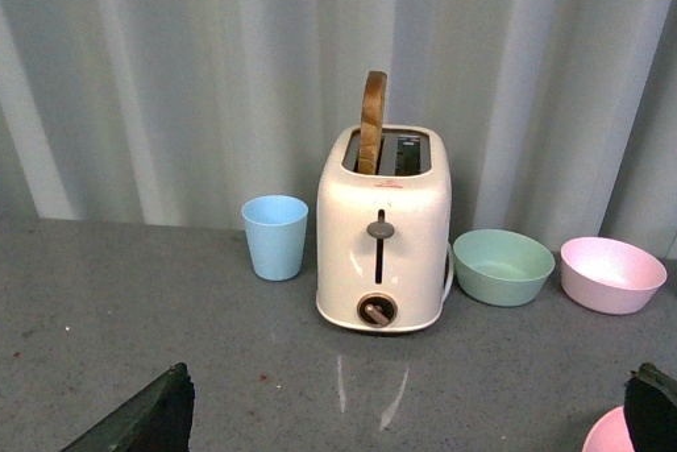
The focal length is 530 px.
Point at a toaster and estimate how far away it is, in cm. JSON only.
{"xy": [385, 268], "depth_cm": 50.1}
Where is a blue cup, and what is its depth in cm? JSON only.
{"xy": [279, 257], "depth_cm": 63.1}
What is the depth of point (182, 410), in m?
0.093
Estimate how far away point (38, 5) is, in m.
0.630
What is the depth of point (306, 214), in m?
0.629
